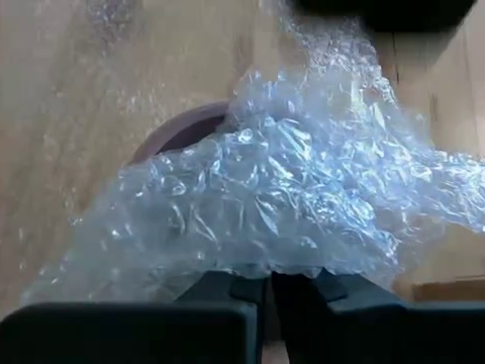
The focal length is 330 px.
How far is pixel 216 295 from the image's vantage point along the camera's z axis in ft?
0.197

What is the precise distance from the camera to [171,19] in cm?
19.4

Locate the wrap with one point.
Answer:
[297,202]

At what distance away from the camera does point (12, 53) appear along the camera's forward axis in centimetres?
17.7

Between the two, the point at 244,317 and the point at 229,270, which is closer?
the point at 244,317

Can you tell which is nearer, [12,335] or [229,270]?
[12,335]

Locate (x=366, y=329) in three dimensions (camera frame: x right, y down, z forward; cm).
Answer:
(1.6, 1.9, 4.1)

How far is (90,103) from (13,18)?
0.070 m

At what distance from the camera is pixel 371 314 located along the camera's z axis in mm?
41

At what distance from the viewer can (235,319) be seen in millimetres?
34

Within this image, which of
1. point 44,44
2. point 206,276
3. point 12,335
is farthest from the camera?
point 44,44

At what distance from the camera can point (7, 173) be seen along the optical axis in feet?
0.510

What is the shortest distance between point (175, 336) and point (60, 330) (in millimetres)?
12

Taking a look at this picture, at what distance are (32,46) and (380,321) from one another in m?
0.213

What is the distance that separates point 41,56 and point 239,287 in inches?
7.17

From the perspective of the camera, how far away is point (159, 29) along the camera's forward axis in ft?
0.629

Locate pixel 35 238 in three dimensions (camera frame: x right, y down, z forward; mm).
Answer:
(-95, 26, 150)

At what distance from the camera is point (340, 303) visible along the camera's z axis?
56 millimetres
